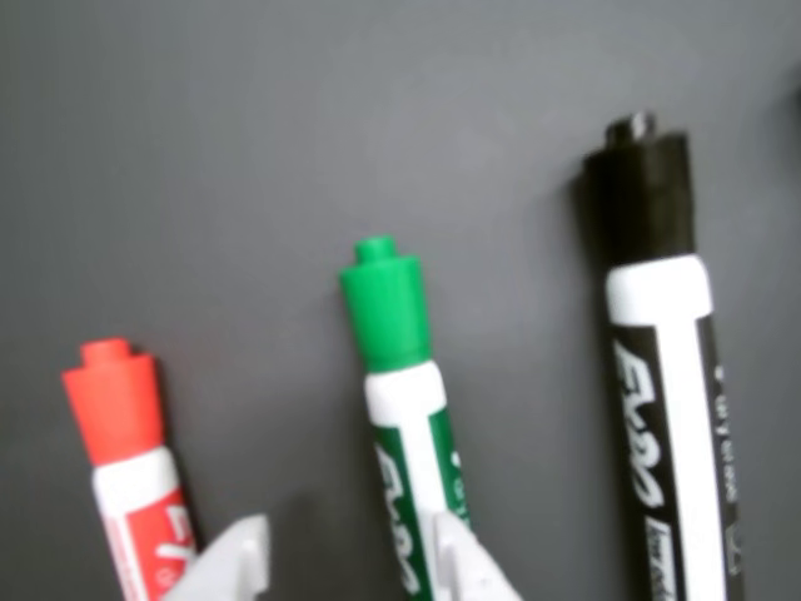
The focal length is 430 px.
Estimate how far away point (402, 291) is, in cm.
8.6
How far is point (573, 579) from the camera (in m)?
0.105
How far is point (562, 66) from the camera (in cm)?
10.0
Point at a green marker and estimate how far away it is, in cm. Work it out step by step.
Position in the image: (382, 287)
Endpoints: (373, 426), (445, 412)
Size in the image = sqrt((445 - 373)^2 + (426 - 412)^2) = 73 px
Real size: about 1.5 cm
Distance from the camera = focal length * real size / size in the image = 430 * 1.5 / 73 = 8.8 cm
